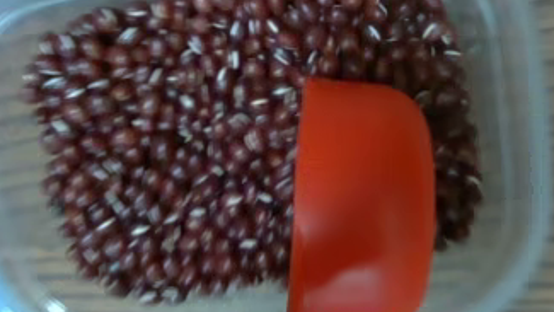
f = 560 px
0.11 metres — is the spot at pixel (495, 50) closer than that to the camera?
no
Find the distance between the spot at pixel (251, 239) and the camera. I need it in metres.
The spot at pixel (251, 239) has a depth from the camera of 0.176 metres.
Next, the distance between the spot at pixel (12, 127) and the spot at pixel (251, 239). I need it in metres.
The spot at pixel (251, 239) lies at a distance from the spot at pixel (12, 127) of about 0.118 metres.
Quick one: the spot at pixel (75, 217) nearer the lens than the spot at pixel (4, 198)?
yes
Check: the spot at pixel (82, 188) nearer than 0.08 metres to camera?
no
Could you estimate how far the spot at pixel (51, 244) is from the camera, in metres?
The camera sees the spot at pixel (51, 244) at a depth of 0.238 metres.
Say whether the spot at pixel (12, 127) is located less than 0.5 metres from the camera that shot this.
yes
